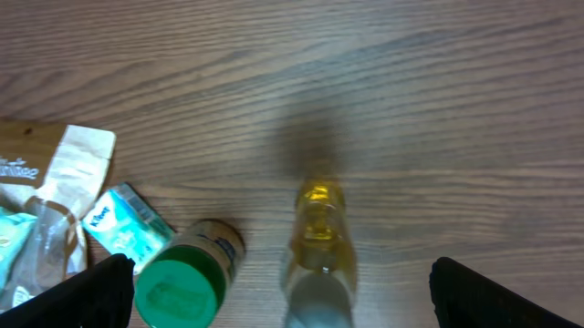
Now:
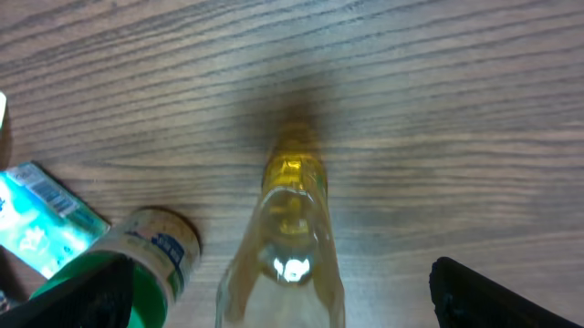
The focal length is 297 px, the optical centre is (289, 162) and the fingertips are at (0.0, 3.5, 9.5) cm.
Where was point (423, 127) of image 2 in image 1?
[416, 164]
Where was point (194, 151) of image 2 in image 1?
[245, 178]
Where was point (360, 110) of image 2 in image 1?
[369, 151]
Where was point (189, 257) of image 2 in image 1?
[238, 257]
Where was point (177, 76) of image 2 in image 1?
[237, 123]
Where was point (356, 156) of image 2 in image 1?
[366, 184]
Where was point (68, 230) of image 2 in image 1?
[151, 234]
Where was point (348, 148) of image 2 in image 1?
[359, 179]
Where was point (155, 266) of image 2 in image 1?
[219, 259]
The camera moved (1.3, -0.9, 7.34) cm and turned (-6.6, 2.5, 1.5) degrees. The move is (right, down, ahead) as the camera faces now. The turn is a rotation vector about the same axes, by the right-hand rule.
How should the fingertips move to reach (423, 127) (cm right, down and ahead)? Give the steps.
Match in image 1: (416, 164)
Lens distortion: small
Corrected for the turn = (416, 164) rotated by (6.6, -2.5, -1.5) degrees = (401, 127)
Disparity in x = 401 - 423 = -22 px
Pixels from centre = 401 - 289 = 112 px
Depth = (focal length * move right - pixels from centre * move ahead) / disparity = (297 * 1.3 - 112 * 7.34) / (-22) = (386.1 - 822.08) / (-22) = -435.98 / (-22) = 19.8 cm
Right of the camera = (x - centre x) * depth / focal length = (423 - 289) * 19.8 / 297 = 8.9 cm
Down from the camera = (y - centre y) * depth / focal length = (127 - 162) * 19.8 / 297 = -2.3 cm
Offset = (right, down, depth) - fingertips = (8.9, -2.3, 19.8) - (0.0, 3.5, 9.5) = (8.9, -5.8, 10.3) cm
Between the fingers? no
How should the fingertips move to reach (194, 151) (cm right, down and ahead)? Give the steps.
Match in image 1: (245, 178)
Lens distortion: small
Corrected for the turn = (245, 178) rotated by (6.6, -2.5, -1.5) degrees = (232, 145)
Disparity in x = 232 - 194 = 38 px
Pixels from centre = 232 - 289 = -57 px
Depth = (focal length * move right - pixels from centre * move ahead) / disparity = (297 * 1.3 - (-57) * 7.34) / 38 = (386.1 - (-418.38)) / 38 = 804.48 / 38 = 21.2 cm
Right of the camera = (x - centre x) * depth / focal length = (194 - 289) * 21.2 / 297 = -6.8 cm
Down from the camera = (y - centre y) * depth / focal length = (151 - 162) * 21.2 / 297 = -0.8 cm
Offset = (right, down, depth) - fingertips = (-6.8, -0.8, 21.2) - (0.0, 3.5, 9.5) = (-6.8, -4.3, 11.7) cm
Between the fingers? no
